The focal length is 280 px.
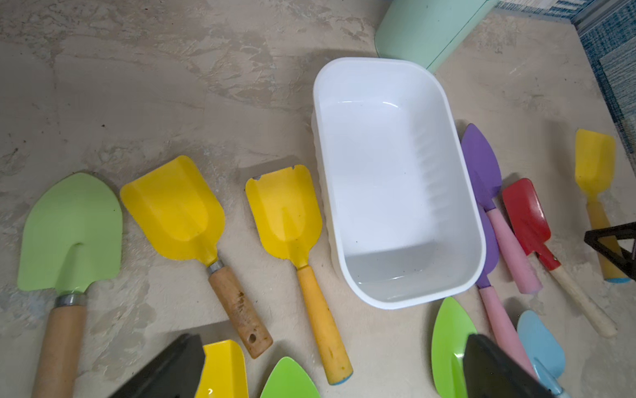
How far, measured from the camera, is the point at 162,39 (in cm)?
31.7

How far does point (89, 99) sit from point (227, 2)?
7.53 inches

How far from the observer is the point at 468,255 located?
29.4 centimetres

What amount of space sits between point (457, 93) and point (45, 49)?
1.668ft

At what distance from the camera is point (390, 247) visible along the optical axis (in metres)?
0.323

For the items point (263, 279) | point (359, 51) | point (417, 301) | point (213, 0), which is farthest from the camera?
point (359, 51)

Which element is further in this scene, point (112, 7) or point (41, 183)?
point (112, 7)

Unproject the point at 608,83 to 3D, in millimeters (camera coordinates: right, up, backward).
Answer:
(621, 230, -544)

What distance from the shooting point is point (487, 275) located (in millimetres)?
349

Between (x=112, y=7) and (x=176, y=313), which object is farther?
(x=112, y=7)

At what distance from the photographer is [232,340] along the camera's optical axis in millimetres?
267

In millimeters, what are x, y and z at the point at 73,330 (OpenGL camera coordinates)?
(-190, -96, -230)

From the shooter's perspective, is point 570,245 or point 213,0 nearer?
point 213,0

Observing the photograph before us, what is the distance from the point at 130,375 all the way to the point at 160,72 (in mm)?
275

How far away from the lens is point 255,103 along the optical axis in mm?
327

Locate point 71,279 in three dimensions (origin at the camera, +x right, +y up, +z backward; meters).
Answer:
(-0.205, -0.063, -0.245)

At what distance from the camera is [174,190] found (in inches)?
10.43

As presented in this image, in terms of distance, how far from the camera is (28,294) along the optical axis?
0.783 feet

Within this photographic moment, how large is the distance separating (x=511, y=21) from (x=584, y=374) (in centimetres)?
55.6

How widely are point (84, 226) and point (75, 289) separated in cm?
5.1

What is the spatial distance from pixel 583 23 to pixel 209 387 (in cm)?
90.3

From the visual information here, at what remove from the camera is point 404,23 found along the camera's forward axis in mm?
337

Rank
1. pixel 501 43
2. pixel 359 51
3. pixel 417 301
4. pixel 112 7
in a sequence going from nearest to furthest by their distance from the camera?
pixel 417 301 < pixel 112 7 < pixel 359 51 < pixel 501 43
